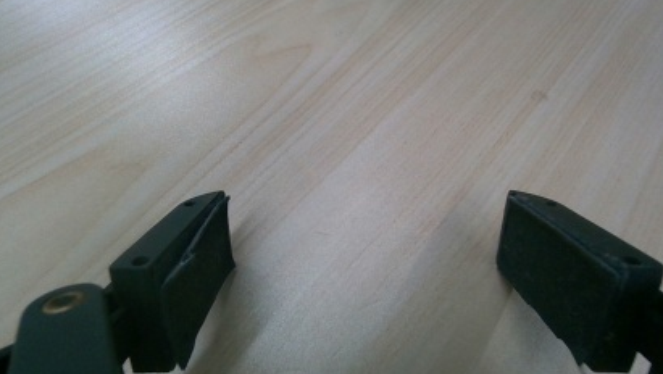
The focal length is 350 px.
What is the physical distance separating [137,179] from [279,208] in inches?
1.99

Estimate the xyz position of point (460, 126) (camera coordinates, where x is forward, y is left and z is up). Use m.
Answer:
(0.130, -0.048, 0.022)

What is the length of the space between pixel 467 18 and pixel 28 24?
19.9cm

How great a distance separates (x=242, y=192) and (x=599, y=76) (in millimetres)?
149

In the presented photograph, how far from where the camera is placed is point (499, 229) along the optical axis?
0.111 meters

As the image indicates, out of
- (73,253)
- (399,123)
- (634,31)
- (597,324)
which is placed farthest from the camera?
(634,31)

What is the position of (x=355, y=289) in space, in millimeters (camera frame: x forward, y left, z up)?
(102, -7, -30)

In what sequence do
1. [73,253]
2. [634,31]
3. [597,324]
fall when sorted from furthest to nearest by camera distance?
[634,31], [73,253], [597,324]

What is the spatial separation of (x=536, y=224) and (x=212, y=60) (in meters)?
0.133

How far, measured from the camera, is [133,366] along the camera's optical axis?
64 mm

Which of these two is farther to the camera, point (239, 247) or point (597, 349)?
point (239, 247)

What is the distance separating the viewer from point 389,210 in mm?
114

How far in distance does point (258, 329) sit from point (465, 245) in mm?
66

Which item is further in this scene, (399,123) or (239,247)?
(399,123)

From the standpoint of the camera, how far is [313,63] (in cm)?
14.5

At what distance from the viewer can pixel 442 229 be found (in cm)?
11.0

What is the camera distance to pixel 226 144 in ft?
0.414

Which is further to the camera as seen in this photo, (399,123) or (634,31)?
(634,31)

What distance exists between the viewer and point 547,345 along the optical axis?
0.094m

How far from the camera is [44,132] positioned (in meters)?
0.129

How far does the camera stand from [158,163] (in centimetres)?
12.2

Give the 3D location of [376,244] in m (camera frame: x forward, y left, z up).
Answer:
(0.108, -0.014, -0.018)

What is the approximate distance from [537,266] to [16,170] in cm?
16.3
